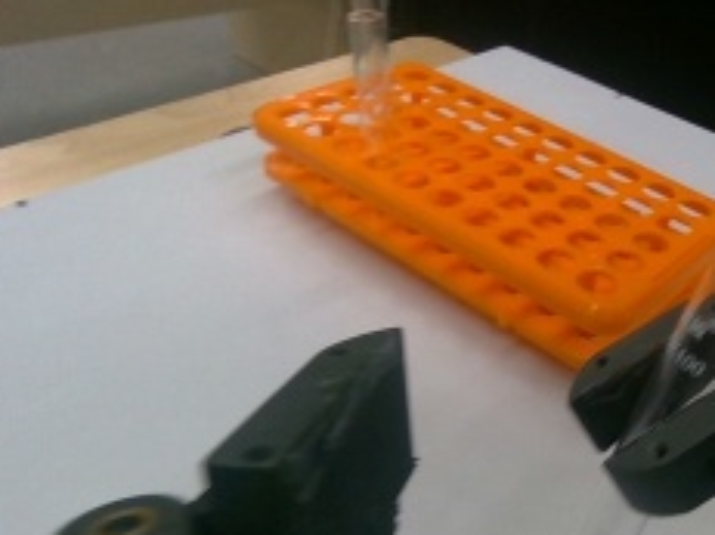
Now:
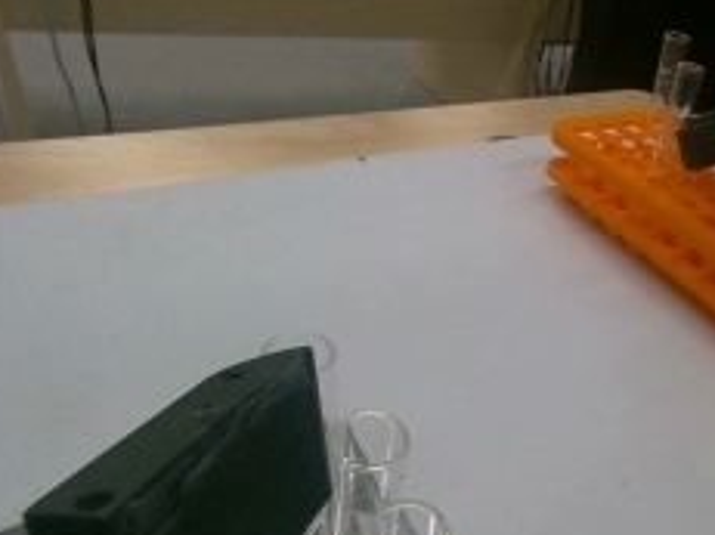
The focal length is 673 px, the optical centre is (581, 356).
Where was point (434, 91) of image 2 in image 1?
[261, 66]
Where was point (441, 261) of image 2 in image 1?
[122, 319]
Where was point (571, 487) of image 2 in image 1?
out of view
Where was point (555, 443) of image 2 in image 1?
hidden
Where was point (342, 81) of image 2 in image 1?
[152, 75]
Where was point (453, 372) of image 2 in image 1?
[122, 471]
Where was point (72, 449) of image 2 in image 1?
out of view
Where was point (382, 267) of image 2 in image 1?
[35, 347]
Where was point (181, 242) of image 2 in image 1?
out of view
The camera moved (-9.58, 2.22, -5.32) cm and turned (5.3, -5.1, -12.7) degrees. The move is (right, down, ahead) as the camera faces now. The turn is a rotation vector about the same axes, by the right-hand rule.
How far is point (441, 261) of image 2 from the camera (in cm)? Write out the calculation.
In image 1: (122, 319)
Lens distortion: small
With the camera's turn undone = (122, 319) rotated by (-5.3, 5.1, 12.7) degrees = (219, 293)
Disparity in x = 219 - 441 = -222 px
Pixels from centre = 219 - 581 = -362 px
Depth = (focal length · move right - pixels from centre · move ahead) / disparity = (673 · (-9.58) - (-362) · (-5.32)) / (-222) = (-6447.34 - 1925.84) / (-222) = -8373.18 / (-222) = 37.7 cm
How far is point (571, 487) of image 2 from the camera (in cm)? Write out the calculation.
In image 1: out of view, so can't triangulate
Depth by eye ≈ 27.6 cm
